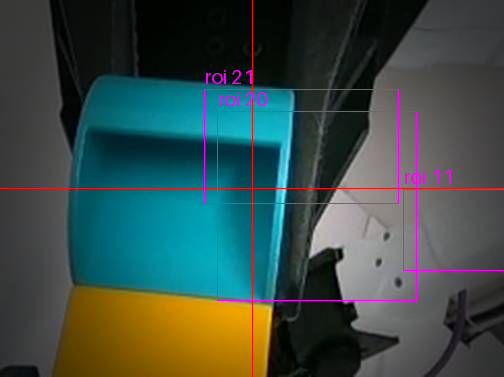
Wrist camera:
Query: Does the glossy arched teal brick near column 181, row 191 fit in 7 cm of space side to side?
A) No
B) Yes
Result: B
